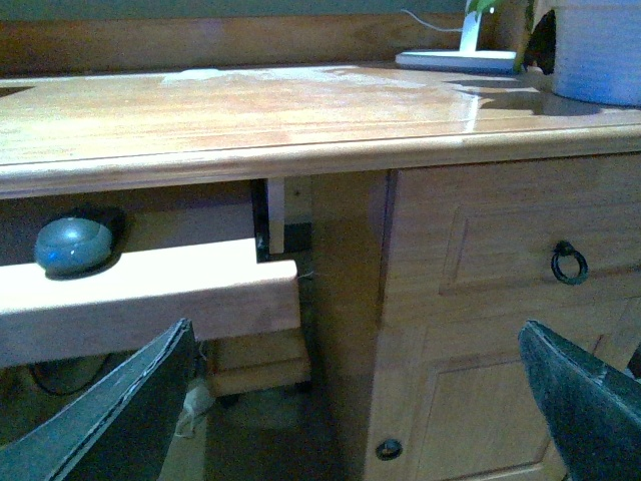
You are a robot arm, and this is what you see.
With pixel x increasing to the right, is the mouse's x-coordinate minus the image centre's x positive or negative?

negative

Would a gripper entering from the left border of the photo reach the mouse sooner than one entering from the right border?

yes

